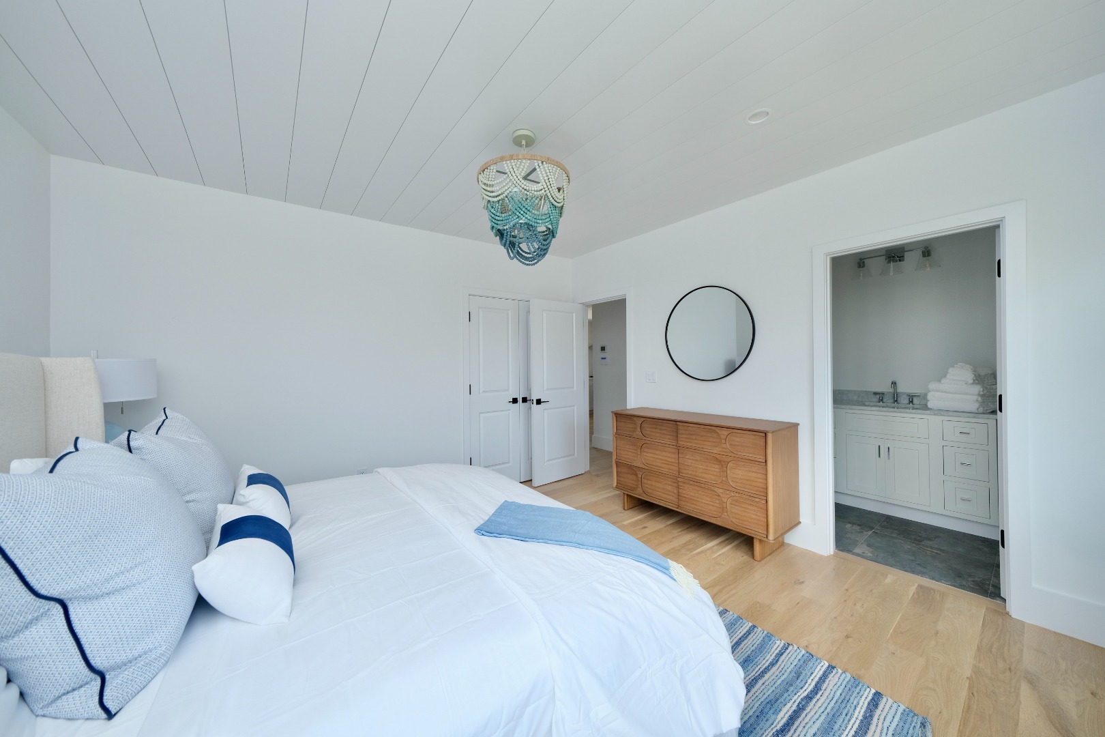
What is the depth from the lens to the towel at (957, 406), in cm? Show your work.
Edges: (928, 408), (996, 405)
Real size across the view: about 53.7 cm
Size in pixels = sqrt((996 - 928)^2 + (408 - 405)^2) = 68 px
Focal length: about 370 px
Distance from the camera = focal length * real size / size in pixels = 370 * 53.7 / 68 = 292.2 cm
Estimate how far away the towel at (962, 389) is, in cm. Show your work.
Edges: (927, 387), (996, 391)
Real size across the view: about 54.5 cm
Size in pixels = sqrt((996 - 927)^2 + (391 - 387)^2) = 69 px
Distance from the camera = focal length * real size / size in pixels = 370 * 54.5 / 69 = 292.2 cm
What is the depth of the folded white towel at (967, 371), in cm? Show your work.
Edges: (947, 370), (995, 376)
Real size across the view: about 37.9 cm
Size in pixels = sqrt((995 - 947)^2 + (376 - 370)^2) = 48 px
Distance from the camera = focal length * real size / size in pixels = 370 * 37.9 / 48 = 292.1 cm
